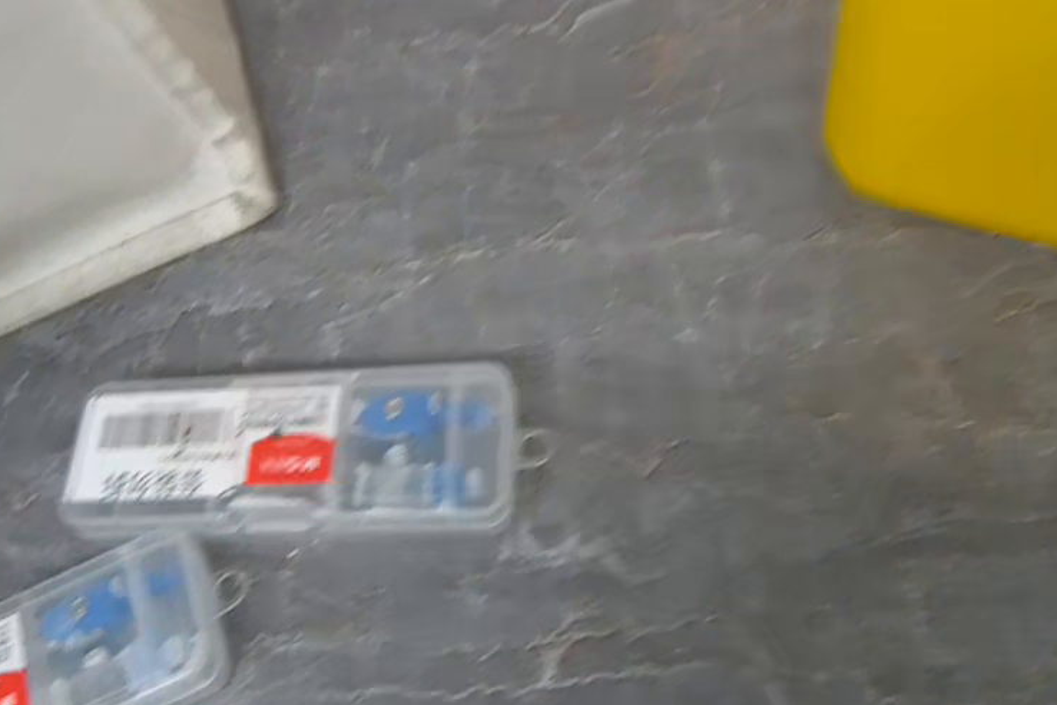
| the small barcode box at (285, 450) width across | 42 millimetres |
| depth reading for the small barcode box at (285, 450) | 260 millimetres |
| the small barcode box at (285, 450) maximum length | 126 millimetres |
